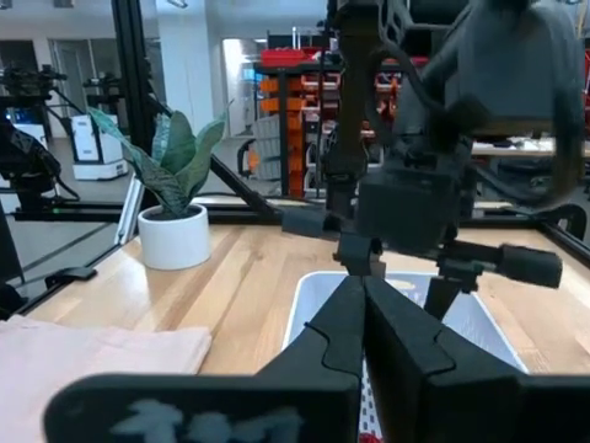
Q: What's the camera's distance to the spot at (x=255, y=236), in millimeters? No need to be exact. Say it as you would aloud.
A: Seven hundred five millimetres.
Q: Depth estimate for the spot at (x=58, y=138), please. Report lengths in millimeters. No need to be exact. Say it as you would aloud.
A: Three thousand nine hundred forty-six millimetres.
Q: Is the spot at (x=171, y=26) nearer the camera than the spot at (x=1, y=230) is? Write 1 for yes and 0 for no.
A: 0
Q: How far into the scene is the spot at (x=423, y=155), counting from the camera, in millimeters? No need to be exact. Say it as you would aloud.
A: Two hundred forty millimetres.
Q: Assess if the spot at (x=172, y=320) is at a larger distance from the camera than the spot at (x=419, y=143). Write 1 for yes and 0 for no.
A: 1
